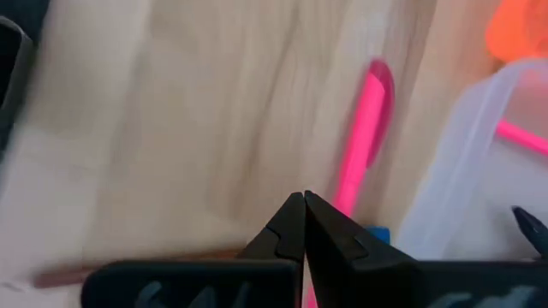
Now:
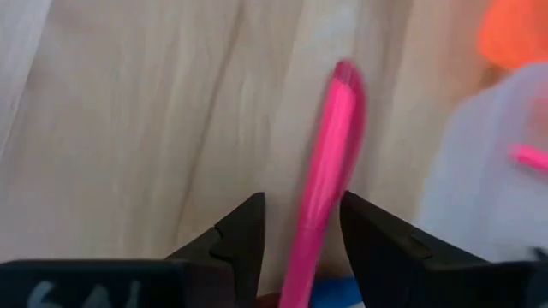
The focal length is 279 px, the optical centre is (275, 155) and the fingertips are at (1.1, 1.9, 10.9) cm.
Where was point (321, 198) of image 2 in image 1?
[357, 163]
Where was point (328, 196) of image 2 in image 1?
[362, 162]
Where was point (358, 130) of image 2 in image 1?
[386, 114]
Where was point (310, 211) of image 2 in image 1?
[348, 172]
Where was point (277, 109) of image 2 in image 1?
[322, 97]
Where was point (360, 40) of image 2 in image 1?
[390, 41]
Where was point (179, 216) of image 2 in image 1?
[244, 181]
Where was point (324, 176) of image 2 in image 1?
[358, 148]
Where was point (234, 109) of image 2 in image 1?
[288, 96]
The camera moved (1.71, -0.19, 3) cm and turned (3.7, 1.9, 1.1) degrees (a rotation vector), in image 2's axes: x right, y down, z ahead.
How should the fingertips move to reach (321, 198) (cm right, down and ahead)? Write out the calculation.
Same point in image 1: (357, 163)
Lens distortion: small
With the camera's turn undone = (357, 163) rotated by (-3.7, -1.9, -1.1) degrees = (348, 179)
Parallax in x = 348 - 321 = 27 px
Pixels from centre = 348 - 275 = 73 px
Depth = (focal length × move right - pixels from centre × move ahead) / parallax = (279 × 1.71 - 73 × 3) / 27 = (477.09 - 219) / 27 = 258.09 / 27 = 9.6 cm
Right of the camera = (x - centre x) × depth / focal length = (321 - 275) × 9.6 / 279 = 1.6 cm
Down from the camera = (y - centre y) × depth / focal length = (198 - 155) × 9.6 / 279 = 1.5 cm
Offset = (right, down, depth) - fingertips = (1.6, 1.5, 9.6) - (1.1, 1.9, 10.9) = (0.5, -0.4, -1.3) cm
Between the fingers? yes
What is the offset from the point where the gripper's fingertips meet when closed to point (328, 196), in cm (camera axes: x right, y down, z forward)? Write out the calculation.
Same point in image 1: (362, 162)
Lens distortion: small
With the camera's turn undone = (362, 162) rotated by (-3.7, -1.9, -1.1) degrees = (353, 178)
Parallax in x = 353 - 328 = 25 px
Pixels from centre = 353 - 275 = 78 px
Depth = (focal length × move right - pixels from centre × move ahead) / parallax = (279 × 1.71 - 78 × 3) / 25 = (477.09 - 234) / 25 = 243.09 / 25 = 9.7 cm
Right of the camera = (x - centre x) × depth / focal length = (328 - 275) × 9.7 / 279 = 1.8 cm
Down from the camera = (y - centre y) × depth / focal length = (196 - 155) × 9.7 / 279 = 1.4 cm
Offset = (right, down, depth) - fingertips = (1.8, 1.4, 9.7) - (1.1, 1.9, 10.9) = (0.7, -0.5, -1.2) cm
Between the fingers? yes
